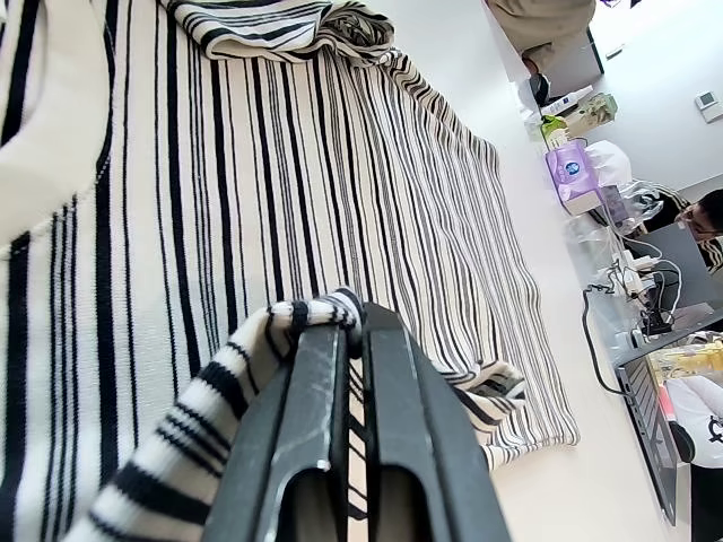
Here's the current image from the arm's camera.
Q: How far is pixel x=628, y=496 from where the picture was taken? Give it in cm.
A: around 40.6 centimetres
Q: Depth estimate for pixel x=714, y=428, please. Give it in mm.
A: around 1045 millimetres
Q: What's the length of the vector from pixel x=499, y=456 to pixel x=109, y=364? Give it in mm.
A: around 200 millimetres
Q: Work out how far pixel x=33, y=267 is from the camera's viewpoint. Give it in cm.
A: around 8.5 centimetres
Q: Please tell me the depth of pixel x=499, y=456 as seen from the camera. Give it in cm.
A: around 20.1 centimetres
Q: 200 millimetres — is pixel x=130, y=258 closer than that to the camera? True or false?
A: true
